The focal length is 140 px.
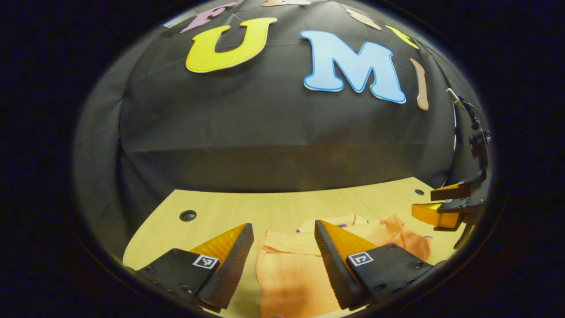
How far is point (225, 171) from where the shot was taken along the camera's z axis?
440 millimetres

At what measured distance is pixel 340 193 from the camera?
451mm

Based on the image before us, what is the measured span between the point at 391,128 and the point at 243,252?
57.8cm

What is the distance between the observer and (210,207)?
14.73 inches

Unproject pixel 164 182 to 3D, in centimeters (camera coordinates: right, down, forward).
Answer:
(-50.9, 9.7, 44.3)

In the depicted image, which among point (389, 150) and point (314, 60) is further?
point (389, 150)

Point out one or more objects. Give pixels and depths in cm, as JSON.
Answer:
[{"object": "wooden table", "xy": [273, 210], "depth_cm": 38.3}]

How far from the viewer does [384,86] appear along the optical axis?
1.106 ft

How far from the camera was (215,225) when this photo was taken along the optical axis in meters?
0.307

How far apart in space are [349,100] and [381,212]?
1.352ft

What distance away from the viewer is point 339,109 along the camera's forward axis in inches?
15.25

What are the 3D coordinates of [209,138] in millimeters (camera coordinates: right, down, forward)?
(-233, -87, 402)

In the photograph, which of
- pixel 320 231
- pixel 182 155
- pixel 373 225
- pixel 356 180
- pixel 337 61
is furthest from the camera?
pixel 356 180

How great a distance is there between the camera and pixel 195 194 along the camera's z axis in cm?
42.6

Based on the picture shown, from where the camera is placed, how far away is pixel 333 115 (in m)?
0.393

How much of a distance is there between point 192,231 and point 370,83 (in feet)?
2.441

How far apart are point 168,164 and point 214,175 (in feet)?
0.707

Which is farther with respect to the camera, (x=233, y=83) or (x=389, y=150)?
(x=389, y=150)
